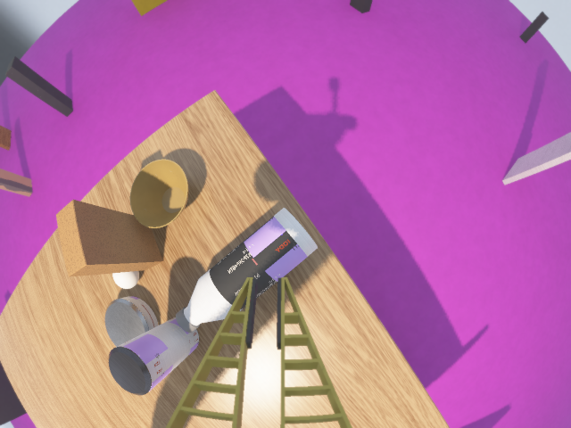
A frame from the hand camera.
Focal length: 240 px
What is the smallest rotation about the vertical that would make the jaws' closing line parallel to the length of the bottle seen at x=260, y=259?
39 deg
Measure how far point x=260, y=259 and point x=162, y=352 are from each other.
14 centimeters
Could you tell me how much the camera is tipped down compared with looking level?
81 deg
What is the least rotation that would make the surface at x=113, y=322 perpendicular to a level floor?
90 deg
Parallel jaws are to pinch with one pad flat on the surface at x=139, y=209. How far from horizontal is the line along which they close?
24 deg
